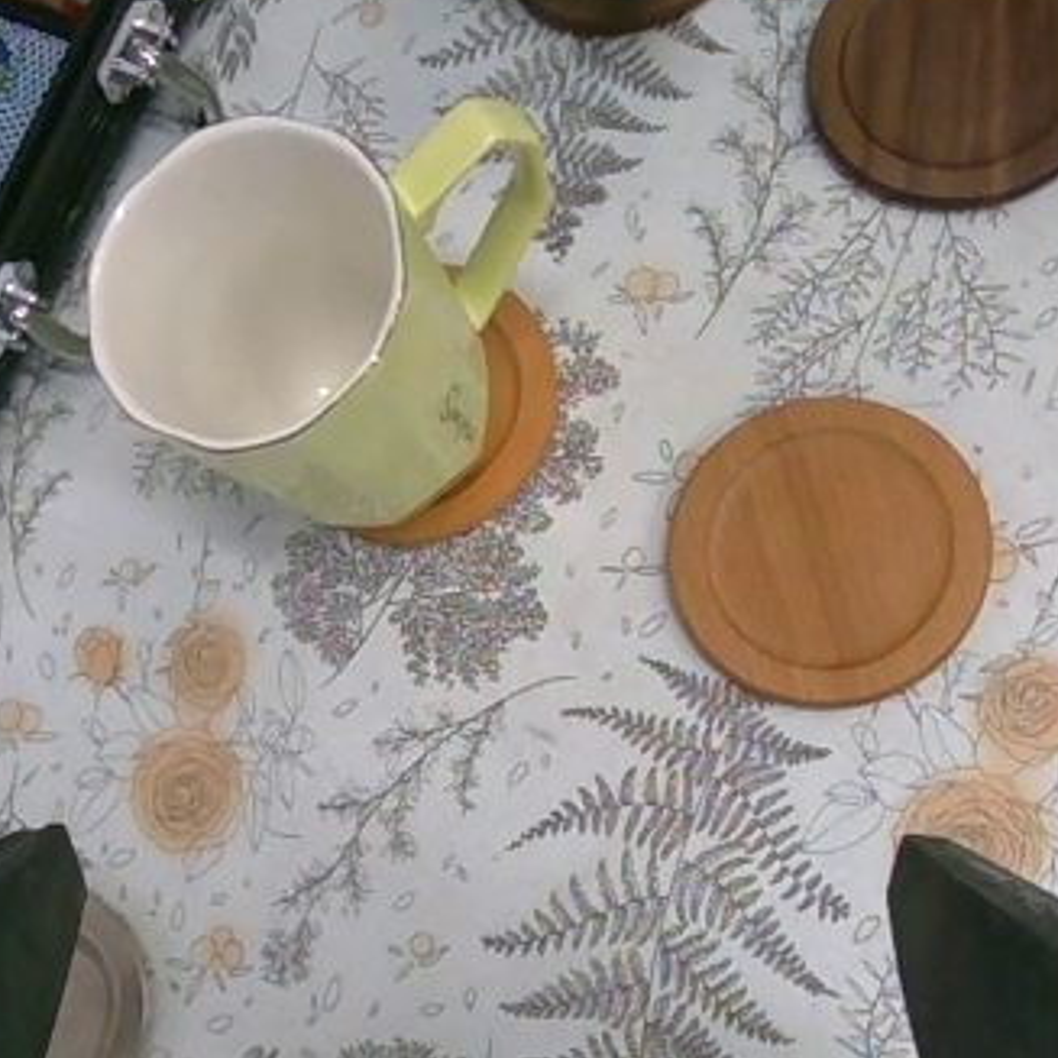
Planning a pinch grasp on the tan coaster at pixel column 829, row 522: how wide is it? (in inches) Tell me briefly.
About 3.5 inches across.
How far off is the dark brown coaster at pixel column 972, row 30 from the tan coaster at pixel column 829, row 522? (in inches) Tell me briefly.
About 6.0 inches, straight-line.
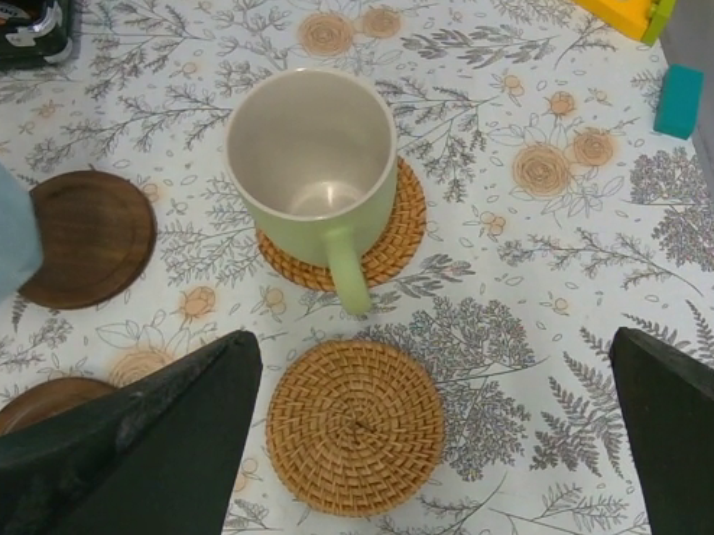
Planning a pinch grasp on the woven coaster at pixel column 357, row 415: how wide is it? (in inches) Tell me briefly.
About 3.9 inches across.
How far off is the woven coaster at pixel column 357, row 415 from the pale green mug at pixel column 311, row 123? (in inches) Tell me briefly.
About 6.4 inches, straight-line.
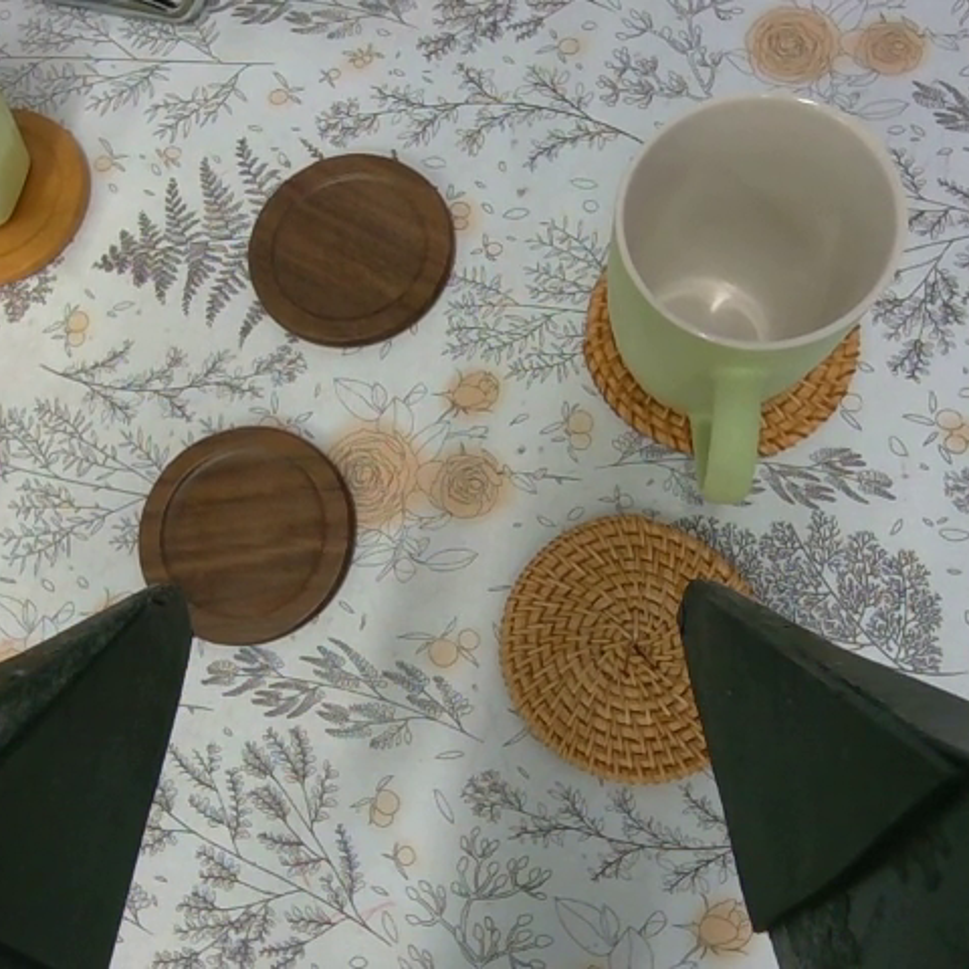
Planning a pinch grasp on the dark wood coaster at pixel column 350, row 253: how wide is it? (in inches) Tell me briefly.
About 3.5 inches across.
How far off is the pale green mug at pixel column 760, row 212 from the woven coaster at pixel column 592, row 655? (in inches) Tell me briefly.
About 6.6 inches, straight-line.
